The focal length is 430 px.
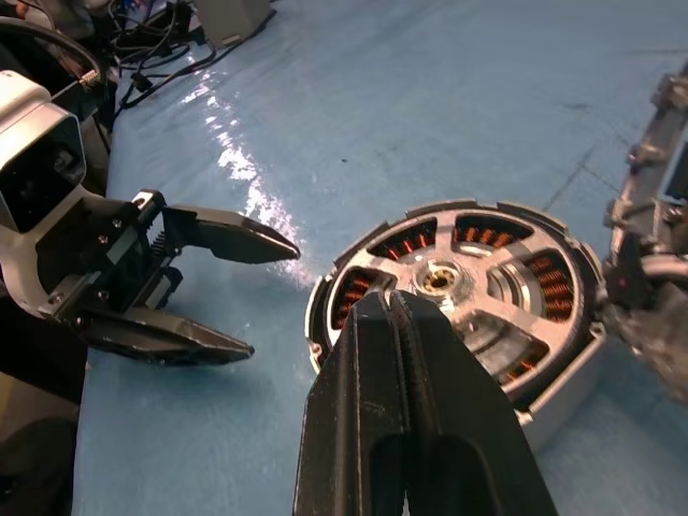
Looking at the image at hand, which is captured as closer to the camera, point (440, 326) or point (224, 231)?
point (440, 326)

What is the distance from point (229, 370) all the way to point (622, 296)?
6.68 inches

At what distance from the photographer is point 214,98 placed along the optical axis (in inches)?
20.92

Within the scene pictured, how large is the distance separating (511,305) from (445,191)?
0.431 feet

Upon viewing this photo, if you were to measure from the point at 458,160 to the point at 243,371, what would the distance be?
17.8 centimetres

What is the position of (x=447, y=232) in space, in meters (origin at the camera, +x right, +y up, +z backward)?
(0.041, 0.010, -0.160)

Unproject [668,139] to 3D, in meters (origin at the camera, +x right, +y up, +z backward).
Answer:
(0.091, 0.034, -0.116)

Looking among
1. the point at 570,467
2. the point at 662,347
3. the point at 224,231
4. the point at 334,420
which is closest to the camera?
the point at 334,420

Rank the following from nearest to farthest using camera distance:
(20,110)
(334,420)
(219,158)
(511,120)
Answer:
(334,420) < (20,110) < (511,120) < (219,158)

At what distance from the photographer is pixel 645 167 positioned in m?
0.118

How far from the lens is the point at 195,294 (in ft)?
0.866

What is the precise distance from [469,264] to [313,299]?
60mm

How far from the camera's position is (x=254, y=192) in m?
0.329

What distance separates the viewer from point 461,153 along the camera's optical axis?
0.881ft

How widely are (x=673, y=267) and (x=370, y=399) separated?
0.284ft

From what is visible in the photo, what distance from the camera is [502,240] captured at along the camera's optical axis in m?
0.150

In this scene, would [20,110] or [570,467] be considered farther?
[20,110]

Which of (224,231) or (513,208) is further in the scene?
(224,231)

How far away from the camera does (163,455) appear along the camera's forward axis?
0.627 ft

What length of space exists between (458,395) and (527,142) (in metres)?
0.230

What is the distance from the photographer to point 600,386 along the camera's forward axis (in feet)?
0.481

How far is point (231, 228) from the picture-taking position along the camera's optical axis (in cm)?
21.6

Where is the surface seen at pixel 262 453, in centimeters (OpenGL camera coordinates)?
(-3.1, -7.9, -17.4)
